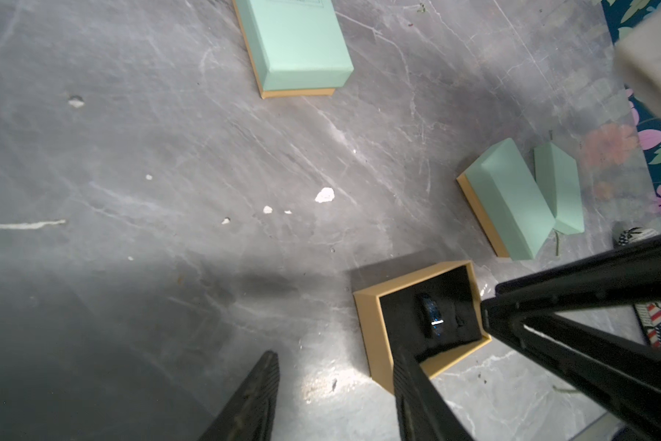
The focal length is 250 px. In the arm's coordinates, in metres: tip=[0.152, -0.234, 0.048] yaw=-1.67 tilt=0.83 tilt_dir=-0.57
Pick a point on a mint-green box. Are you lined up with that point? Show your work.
Mint-green box: at (297, 49)
Spot straight below the gripper: (306, 342)
Error right in the picture ~ -0.021 m
Error up in the picture ~ 0.139 m
Picture right, in the arm's axes = (cos(yaw), sin(yaw)) = (cos(-1.67), sin(-1.67)) = (-0.099, -0.995)
Picture up, in the arm's axes = (-sin(yaw), cos(yaw)) = (0.995, -0.099)
Move = error right * picture right + error up * picture up = -0.021 * (-0.099, -0.995) + 0.139 * (0.995, -0.099) = (0.140, 0.007) m
Goal = tip + move = (0.152, -0.234) + (0.140, 0.007) = (0.292, -0.227) m
Length of the move = sqrt(0.140**2 + 0.007**2) = 0.140 m
Lined up (within 0.02 m)? 0.140 >= 0.02, so no
